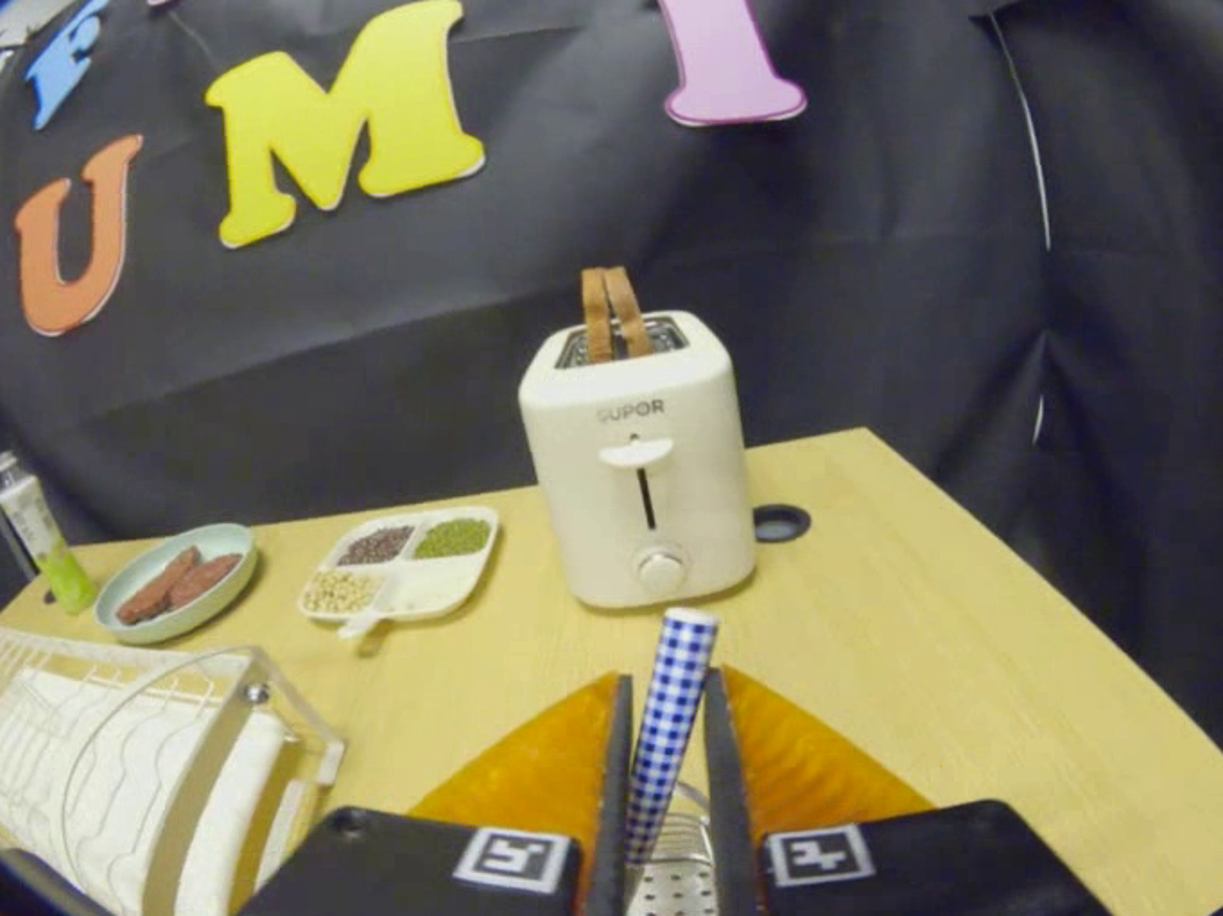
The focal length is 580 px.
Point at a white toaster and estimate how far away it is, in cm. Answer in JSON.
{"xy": [632, 422], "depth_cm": 29.6}
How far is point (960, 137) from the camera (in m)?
0.57
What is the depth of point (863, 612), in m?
0.31
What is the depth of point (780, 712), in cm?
11.3
